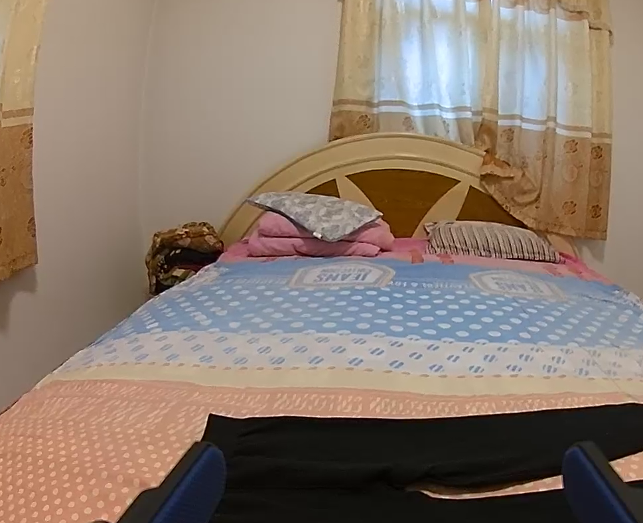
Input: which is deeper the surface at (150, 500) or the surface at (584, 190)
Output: the surface at (584, 190)
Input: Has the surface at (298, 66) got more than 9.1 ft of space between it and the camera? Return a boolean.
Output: false
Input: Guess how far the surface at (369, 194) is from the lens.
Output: ~6.6 ft
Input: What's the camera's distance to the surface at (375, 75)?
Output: ~6.4 ft
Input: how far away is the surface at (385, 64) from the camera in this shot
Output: ~6.3 ft
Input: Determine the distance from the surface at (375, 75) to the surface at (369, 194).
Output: ~2.1 ft
